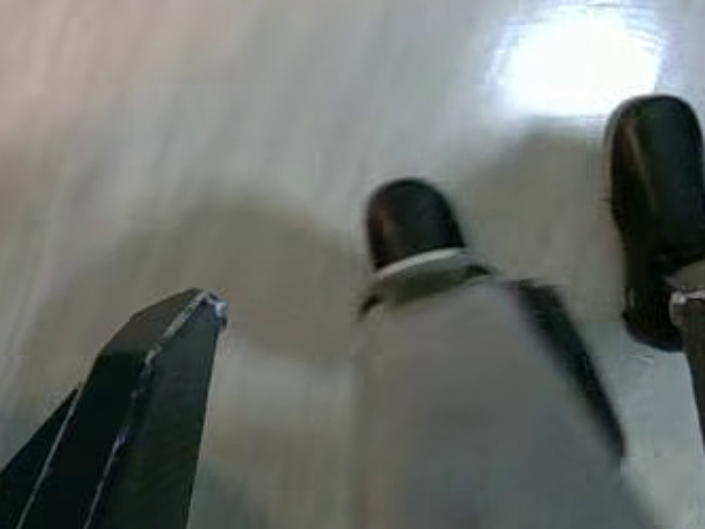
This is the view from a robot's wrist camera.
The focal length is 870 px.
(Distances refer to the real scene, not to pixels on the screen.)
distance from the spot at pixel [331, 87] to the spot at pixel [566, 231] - 20.7 cm
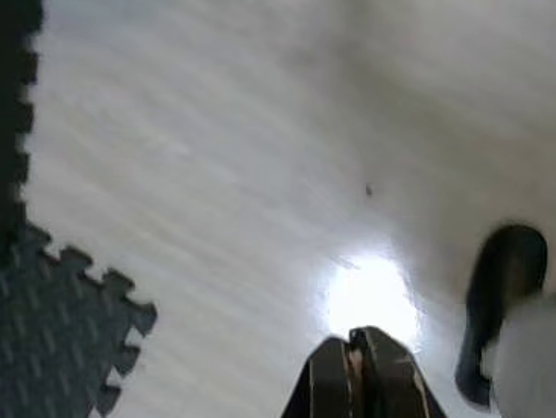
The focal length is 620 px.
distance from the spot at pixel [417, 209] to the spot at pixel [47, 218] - 41.7 cm
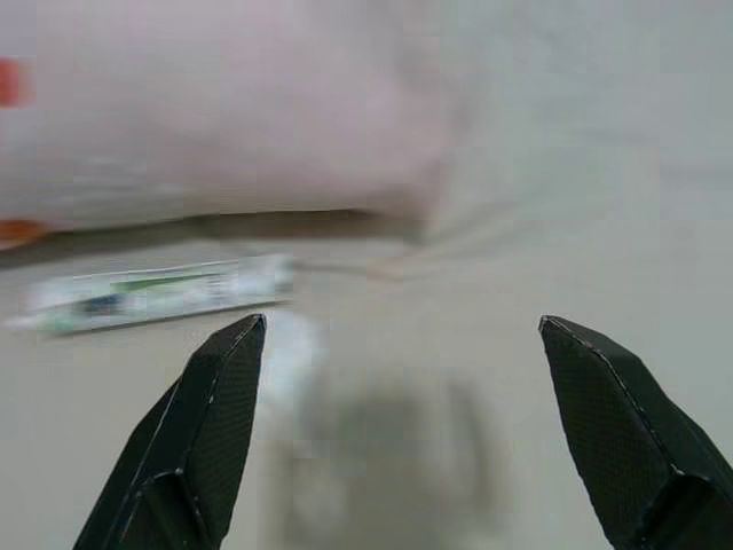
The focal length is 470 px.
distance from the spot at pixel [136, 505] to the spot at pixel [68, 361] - 20.9 cm
